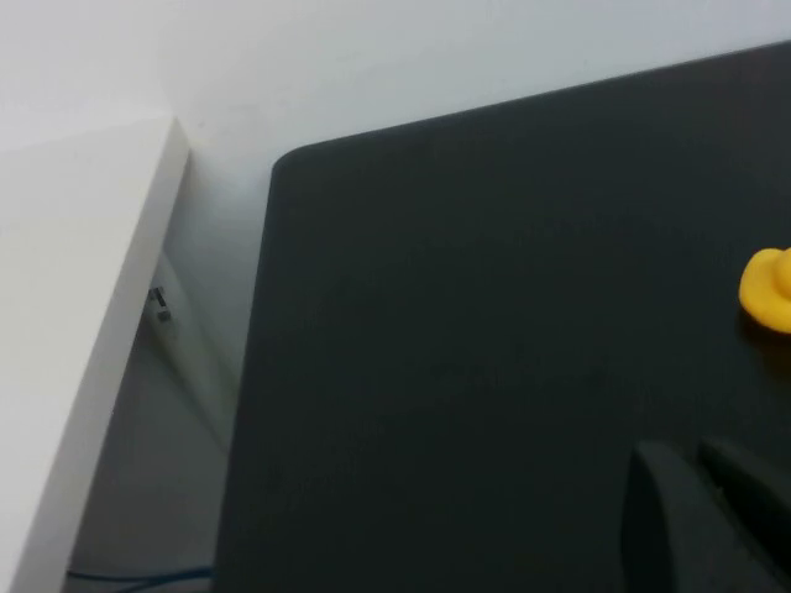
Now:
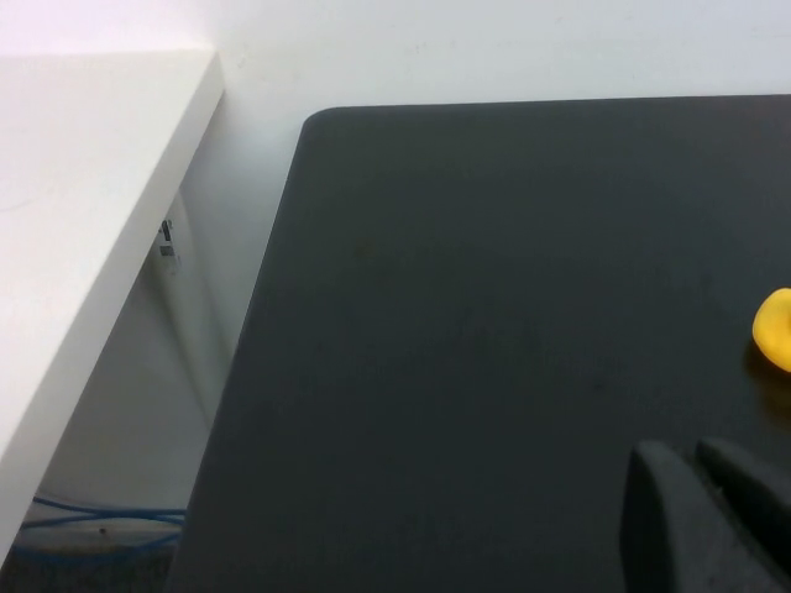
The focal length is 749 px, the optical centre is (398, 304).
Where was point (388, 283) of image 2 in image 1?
[376, 312]
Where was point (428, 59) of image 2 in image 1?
[382, 85]
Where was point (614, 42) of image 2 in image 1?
[560, 36]
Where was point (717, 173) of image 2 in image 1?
[683, 146]
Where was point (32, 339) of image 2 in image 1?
[35, 431]
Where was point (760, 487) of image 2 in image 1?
on the gripper
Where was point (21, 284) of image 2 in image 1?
[17, 379]
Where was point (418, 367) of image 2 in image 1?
[417, 391]
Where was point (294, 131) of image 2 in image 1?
[265, 176]
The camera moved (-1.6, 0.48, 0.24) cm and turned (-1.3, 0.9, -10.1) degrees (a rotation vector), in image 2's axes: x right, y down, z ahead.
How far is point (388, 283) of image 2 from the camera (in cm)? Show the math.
In image 1: (376, 312)
Lens distortion: small
Corrected for the turn = (376, 312) rotated by (1.3, -0.9, 10.1) degrees = (365, 290)
Parallax in x = 365 − 388 = -23 px
Pixels from centre = 365 − 398 = -33 px
Depth = (focal length × move right − pixels from centre × move ahead) ÷ parallax = (749 × (-1.6) − (-33) × 0.24) ÷ (-23) = (-1198.4 − (-7.92)) ÷ (-23) = -1190.48 ÷ (-23) = 51.8 cm
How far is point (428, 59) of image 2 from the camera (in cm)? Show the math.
In image 1: (382, 85)
Lens distortion: small
Corrected for the turn = (382, 85) rotated by (1.3, -0.9, 10.1) degrees = (411, 66)
Parallax in x = 411 − 428 = -17 px
Pixels from centre = 411 − 398 = 13 px
Depth = (focal length × move right − pixels from centre × move ahead) ÷ parallax = (749 × (-1.6) − 13 × 0.24) ÷ (-17) = (-1198.4 − 3.12) ÷ (-17) = -1201.52 ÷ (-17) = 70.7 cm
